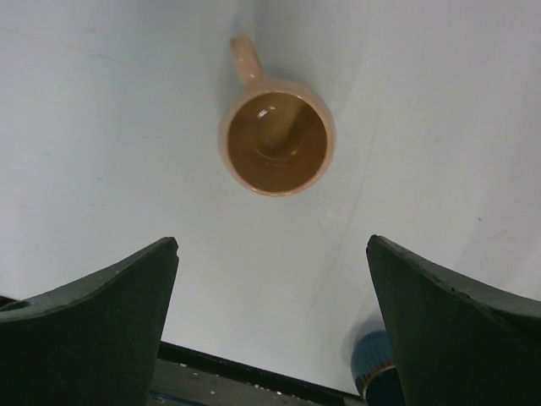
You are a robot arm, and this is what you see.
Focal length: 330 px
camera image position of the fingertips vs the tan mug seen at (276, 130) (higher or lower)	Lower.
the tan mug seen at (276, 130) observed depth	0.334 m.
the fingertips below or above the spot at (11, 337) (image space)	Above.
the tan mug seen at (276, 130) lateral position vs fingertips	Right by 0.004 m.
